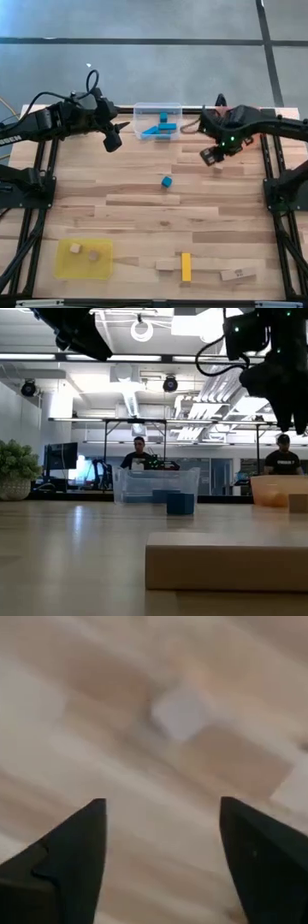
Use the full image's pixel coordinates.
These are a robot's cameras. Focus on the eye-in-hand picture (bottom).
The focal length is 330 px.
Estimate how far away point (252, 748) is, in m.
0.240
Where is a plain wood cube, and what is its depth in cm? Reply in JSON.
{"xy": [179, 711], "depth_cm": 23.1}
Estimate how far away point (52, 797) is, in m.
0.251
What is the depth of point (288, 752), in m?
0.242
